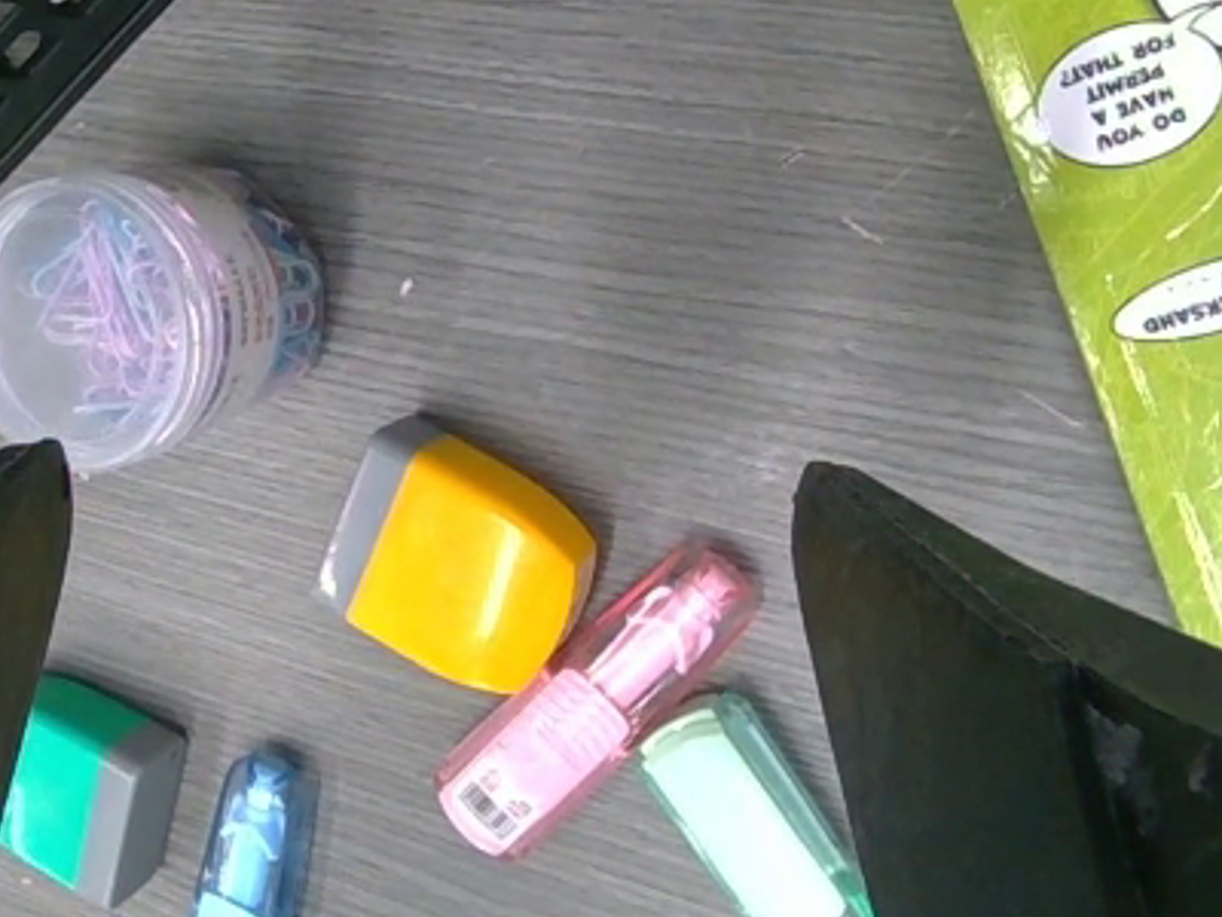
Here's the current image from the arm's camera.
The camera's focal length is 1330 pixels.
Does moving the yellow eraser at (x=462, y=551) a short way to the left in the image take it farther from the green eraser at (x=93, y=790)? No.
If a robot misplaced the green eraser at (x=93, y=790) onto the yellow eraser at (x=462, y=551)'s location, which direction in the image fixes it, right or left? Left.
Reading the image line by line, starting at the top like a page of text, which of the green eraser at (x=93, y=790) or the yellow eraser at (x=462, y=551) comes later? The green eraser.
